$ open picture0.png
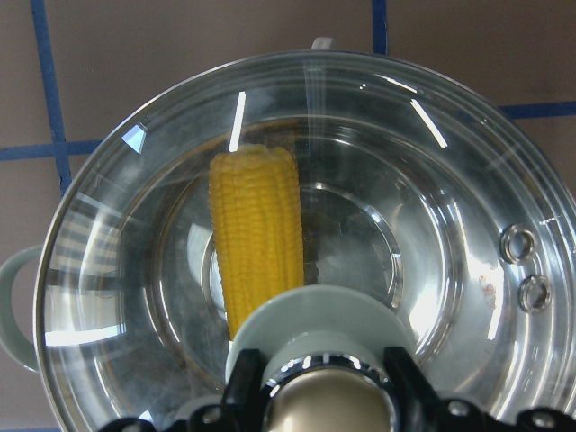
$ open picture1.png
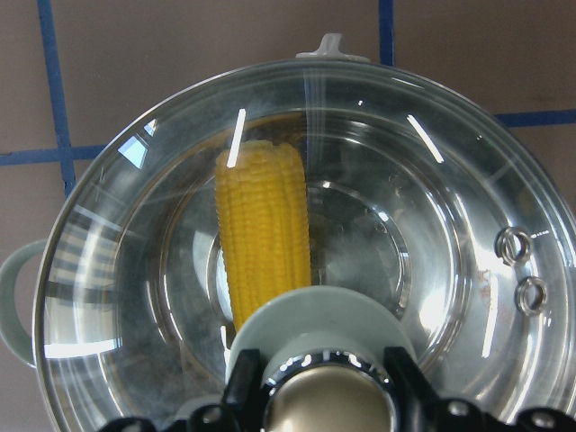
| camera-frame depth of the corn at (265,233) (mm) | 219 |
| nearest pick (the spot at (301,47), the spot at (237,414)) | spot at (237,414) |
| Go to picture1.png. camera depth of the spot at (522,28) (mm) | 287 |
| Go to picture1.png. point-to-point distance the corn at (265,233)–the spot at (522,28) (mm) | 232 |
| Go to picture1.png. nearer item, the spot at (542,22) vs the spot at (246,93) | spot at (246,93) |
